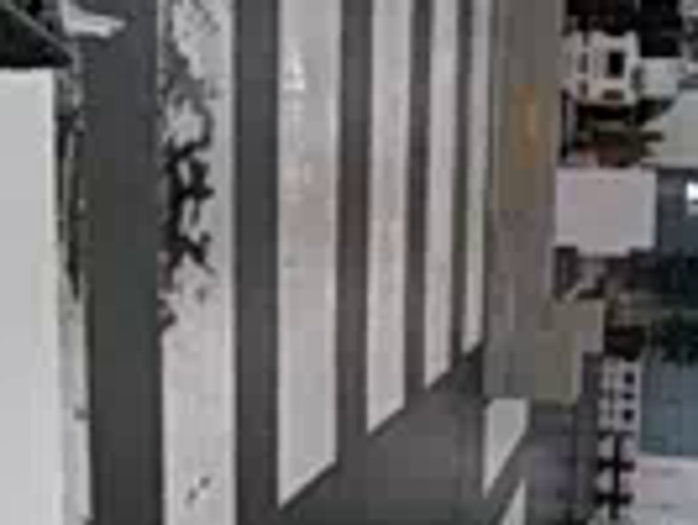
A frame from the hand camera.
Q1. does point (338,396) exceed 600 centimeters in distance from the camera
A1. Nope.

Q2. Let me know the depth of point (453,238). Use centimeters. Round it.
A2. Roughly 562 centimeters from the viewpoint.

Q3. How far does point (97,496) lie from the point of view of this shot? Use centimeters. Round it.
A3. About 228 centimeters from the camera.

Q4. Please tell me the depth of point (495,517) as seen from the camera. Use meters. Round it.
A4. I'd say 7.33 meters.

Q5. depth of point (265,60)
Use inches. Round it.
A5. Looks like 121 inches.

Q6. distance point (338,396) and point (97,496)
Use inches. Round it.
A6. Best guess: 64 inches.

